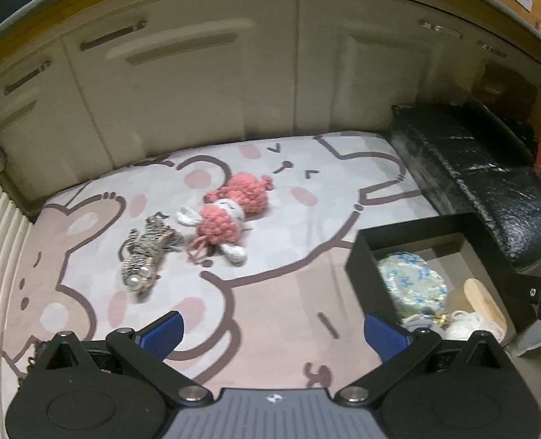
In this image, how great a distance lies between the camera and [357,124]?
1.664 ft

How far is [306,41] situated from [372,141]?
235 millimetres

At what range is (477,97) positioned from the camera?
45.8 cm

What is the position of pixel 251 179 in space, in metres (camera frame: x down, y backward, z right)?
(-0.052, -0.354, -0.025)

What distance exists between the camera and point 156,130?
0.434 metres

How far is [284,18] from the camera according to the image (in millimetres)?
325

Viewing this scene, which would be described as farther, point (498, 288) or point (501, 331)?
point (498, 288)

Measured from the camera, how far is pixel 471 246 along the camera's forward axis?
310 millimetres

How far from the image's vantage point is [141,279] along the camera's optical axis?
0.288 metres

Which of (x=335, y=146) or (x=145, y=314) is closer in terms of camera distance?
(x=145, y=314)

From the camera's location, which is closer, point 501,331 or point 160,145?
point 501,331

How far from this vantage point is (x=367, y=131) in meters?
0.522

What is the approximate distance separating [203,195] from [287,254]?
0.164 metres

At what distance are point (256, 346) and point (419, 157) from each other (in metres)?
0.388

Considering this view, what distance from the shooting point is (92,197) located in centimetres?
42.0

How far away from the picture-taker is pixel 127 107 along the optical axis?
382mm

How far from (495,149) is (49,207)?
866mm

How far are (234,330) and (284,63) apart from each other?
1.289ft

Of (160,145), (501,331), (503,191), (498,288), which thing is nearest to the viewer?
(501,331)

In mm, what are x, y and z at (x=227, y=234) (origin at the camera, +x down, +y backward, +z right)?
(18, -322, -51)

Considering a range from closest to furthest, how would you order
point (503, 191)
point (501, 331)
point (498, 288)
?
1. point (501, 331)
2. point (498, 288)
3. point (503, 191)

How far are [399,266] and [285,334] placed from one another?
0.149m

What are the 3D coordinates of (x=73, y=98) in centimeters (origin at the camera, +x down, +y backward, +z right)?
(-21.1, -33.0, -32.1)
